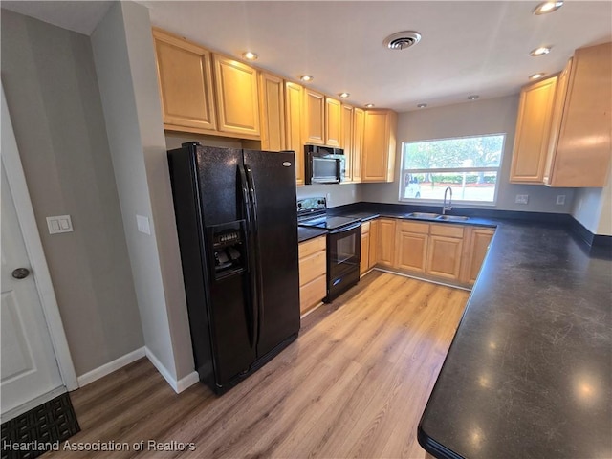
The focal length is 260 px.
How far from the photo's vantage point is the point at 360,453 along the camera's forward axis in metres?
1.37

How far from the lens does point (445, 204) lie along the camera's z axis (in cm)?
359

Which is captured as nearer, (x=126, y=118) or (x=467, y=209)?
(x=126, y=118)

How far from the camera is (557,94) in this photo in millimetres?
2326

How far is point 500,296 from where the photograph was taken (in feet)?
4.00

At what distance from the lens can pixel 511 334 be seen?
3.05 feet

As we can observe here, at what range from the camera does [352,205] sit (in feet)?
13.6

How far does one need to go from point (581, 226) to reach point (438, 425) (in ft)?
9.45

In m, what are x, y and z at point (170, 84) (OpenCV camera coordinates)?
(-0.86, -0.92, 1.62)

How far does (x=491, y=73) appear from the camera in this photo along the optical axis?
2.32 metres

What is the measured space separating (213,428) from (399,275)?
9.58 feet

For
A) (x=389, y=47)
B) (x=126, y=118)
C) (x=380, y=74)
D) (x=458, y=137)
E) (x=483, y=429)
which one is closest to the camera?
(x=483, y=429)

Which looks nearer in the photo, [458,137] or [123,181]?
[123,181]

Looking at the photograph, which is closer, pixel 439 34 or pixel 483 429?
pixel 483 429

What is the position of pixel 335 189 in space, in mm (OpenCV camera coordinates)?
(429, -583, 3756)

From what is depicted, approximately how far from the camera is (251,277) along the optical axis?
1775 millimetres

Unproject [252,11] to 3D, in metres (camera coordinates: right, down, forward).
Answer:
(-0.30, -1.21, 1.43)

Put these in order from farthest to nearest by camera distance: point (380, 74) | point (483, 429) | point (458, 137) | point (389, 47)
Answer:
point (458, 137), point (380, 74), point (389, 47), point (483, 429)

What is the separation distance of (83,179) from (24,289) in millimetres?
771

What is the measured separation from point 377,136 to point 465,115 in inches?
43.7

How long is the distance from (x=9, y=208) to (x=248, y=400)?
187 cm

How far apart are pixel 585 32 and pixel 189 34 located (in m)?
2.58

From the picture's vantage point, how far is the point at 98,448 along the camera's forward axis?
142 cm
